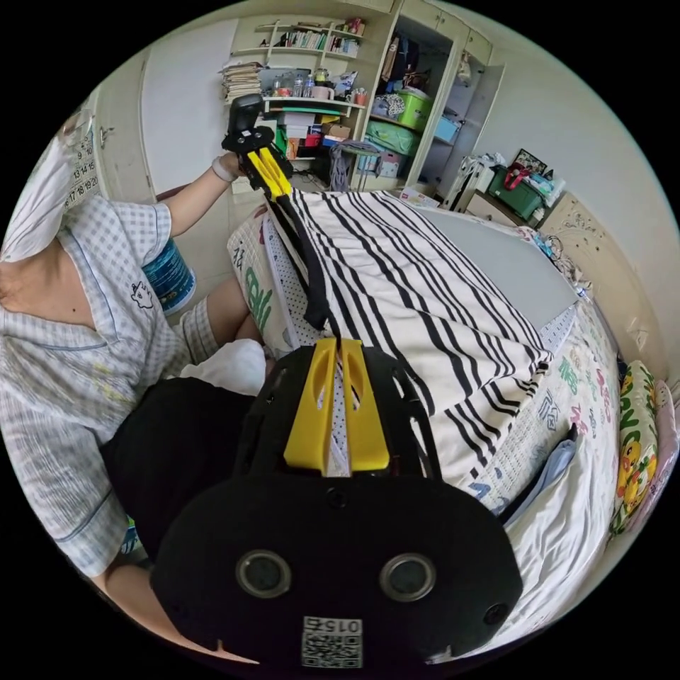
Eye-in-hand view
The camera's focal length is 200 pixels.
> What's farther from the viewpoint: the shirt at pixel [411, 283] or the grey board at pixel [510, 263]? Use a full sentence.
Out of the shirt at pixel [411, 283] and the grey board at pixel [510, 263], the one further from the camera is the grey board.
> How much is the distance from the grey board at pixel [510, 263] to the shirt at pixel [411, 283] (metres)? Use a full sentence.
The distance of the grey board at pixel [510, 263] from the shirt at pixel [411, 283] is about 0.579 metres.
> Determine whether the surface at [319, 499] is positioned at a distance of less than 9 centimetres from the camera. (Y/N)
Y
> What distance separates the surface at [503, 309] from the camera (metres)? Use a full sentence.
The distance between the lens and the surface at [503, 309] is 0.336 metres.
